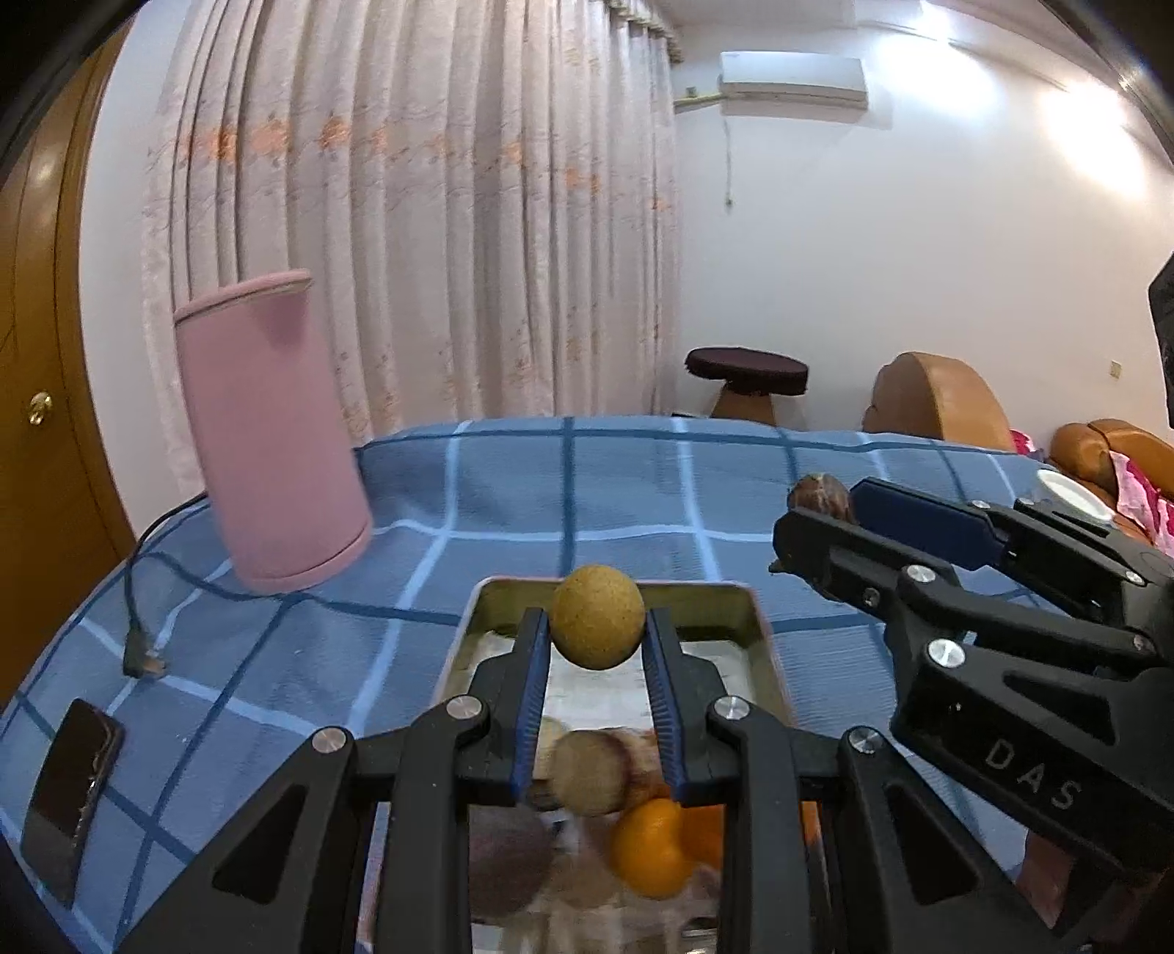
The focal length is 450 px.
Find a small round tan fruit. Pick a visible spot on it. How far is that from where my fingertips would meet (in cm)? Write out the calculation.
Where the fingertips would meet: at (590, 623), depth ≈ 13.1 cm
Small round tan fruit: at (599, 624), depth ≈ 10.7 cm
Forward = object depth − fingertip depth = 10.7 − 13.1 = -2.4 cm
Right of the fingertips ≈ 0.2 cm
Down from the fingertips ≈ -0.6 cm
Straight-line distance = √(forward² + right² + down²) = √((-2.4)² + 0.2² + (-0.6)²) = 2.5 cm
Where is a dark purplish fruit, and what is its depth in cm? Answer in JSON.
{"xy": [507, 859], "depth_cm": 10.6}
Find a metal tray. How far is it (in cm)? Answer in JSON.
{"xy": [756, 632], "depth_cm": 21.2}
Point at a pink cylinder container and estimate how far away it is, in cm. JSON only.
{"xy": [276, 434], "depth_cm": 24.8}
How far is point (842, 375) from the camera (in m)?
2.16
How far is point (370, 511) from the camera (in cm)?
37.6
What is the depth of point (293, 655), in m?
0.23
